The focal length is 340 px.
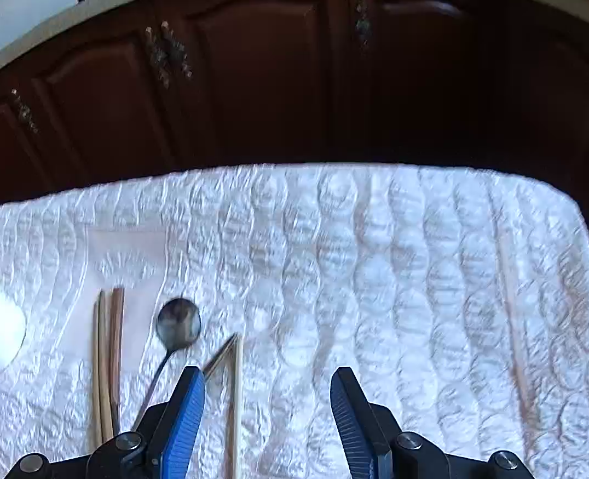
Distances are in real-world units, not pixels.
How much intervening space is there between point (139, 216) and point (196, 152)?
577 mm

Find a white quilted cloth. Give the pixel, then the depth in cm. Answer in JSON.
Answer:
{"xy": [369, 286], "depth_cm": 25.1}

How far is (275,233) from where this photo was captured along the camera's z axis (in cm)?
27.4

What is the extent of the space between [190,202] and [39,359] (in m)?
0.208

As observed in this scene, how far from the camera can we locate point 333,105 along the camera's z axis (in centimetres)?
75.9

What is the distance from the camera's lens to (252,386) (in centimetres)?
21.4

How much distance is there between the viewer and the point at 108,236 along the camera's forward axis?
0.971ft

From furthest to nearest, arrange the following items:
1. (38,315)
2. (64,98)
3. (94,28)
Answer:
(64,98)
(94,28)
(38,315)

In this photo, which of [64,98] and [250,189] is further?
[64,98]

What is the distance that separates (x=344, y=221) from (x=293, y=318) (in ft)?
0.281

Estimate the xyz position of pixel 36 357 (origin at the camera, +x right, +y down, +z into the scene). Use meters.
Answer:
(-0.242, 0.102, 0.235)

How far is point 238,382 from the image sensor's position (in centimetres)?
21.5

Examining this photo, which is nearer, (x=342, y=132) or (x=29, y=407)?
(x=29, y=407)

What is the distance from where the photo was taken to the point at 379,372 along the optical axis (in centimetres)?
21.4

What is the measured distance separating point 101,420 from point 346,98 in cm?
77.1

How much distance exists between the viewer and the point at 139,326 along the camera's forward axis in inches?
9.95

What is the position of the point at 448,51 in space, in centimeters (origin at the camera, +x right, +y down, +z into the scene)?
(36.8, -45.6, 65.6)

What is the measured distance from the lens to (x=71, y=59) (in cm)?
57.8
